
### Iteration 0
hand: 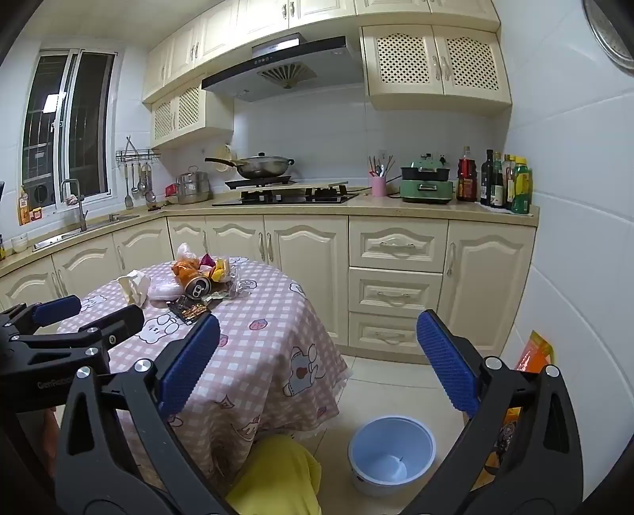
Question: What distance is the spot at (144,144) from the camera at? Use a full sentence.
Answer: The distance between the lens and the spot at (144,144) is 1.60 m.

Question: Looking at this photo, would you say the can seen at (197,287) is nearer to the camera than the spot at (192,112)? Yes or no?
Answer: yes

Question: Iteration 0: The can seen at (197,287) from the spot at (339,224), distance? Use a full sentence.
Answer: The can seen at (197,287) and the spot at (339,224) are 0.69 m apart.

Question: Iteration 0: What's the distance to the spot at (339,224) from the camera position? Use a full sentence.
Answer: The spot at (339,224) has a depth from the camera of 1.00 m.


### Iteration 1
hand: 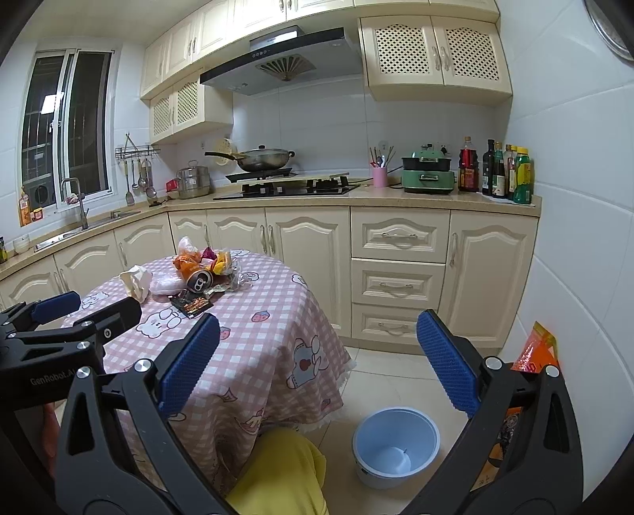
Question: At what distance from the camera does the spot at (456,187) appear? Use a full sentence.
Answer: The distance from the camera to the spot at (456,187) is 1.13 m.

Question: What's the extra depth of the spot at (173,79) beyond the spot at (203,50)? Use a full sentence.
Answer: Relative to the camera, the spot at (173,79) is deeper than the spot at (203,50) by 0.22 m.

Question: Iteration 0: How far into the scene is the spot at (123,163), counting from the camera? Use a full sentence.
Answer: The spot at (123,163) appears at a camera distance of 1.45 m.

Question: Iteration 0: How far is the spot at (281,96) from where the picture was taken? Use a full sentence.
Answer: The camera sees the spot at (281,96) at a depth of 1.48 m.

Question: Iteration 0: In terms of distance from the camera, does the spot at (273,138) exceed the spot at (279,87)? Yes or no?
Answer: yes

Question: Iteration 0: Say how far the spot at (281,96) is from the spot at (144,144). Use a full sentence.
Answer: Going straight from the spot at (281,96) to the spot at (144,144) covers 1.27 m.

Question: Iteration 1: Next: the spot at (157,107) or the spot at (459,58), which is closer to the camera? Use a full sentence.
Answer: Of the spot at (157,107) and the spot at (459,58), nearest the camera position is the spot at (459,58).

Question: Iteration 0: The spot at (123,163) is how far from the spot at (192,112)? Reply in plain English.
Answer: Straight-line distance, the spot at (192,112) to the spot at (123,163): 0.74 m.

